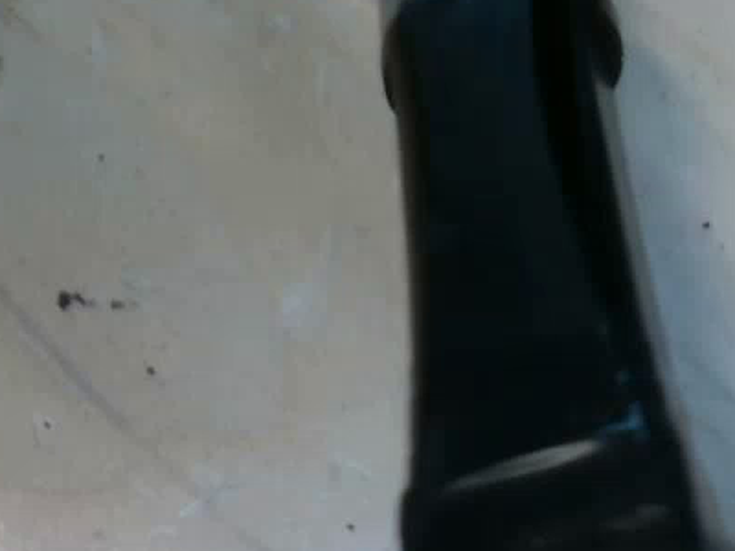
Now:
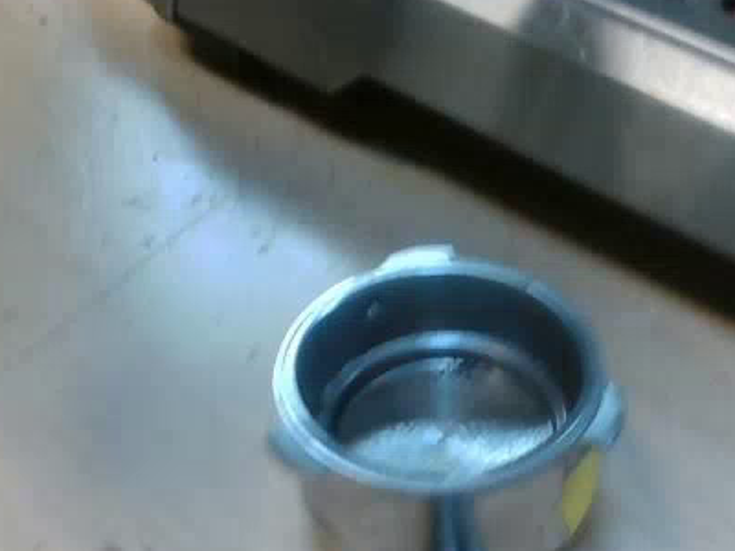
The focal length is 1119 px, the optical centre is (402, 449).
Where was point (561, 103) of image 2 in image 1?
out of view
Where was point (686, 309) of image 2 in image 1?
out of view
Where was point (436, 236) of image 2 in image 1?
out of view
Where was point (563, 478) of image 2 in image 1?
out of view
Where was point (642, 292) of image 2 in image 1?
out of view
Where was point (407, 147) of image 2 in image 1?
out of view
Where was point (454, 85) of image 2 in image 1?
out of view
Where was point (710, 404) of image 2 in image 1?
out of view
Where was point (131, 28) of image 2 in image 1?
out of view
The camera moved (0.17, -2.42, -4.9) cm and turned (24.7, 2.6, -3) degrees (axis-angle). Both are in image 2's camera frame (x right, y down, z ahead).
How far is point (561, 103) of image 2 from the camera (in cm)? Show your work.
Same point in image 1: out of view, so can't triangulate
Estimated depth ~ 25.2 cm
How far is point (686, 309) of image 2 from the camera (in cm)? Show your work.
Same point in image 1: out of view, so can't triangulate
Estimated depth ~ 26.9 cm
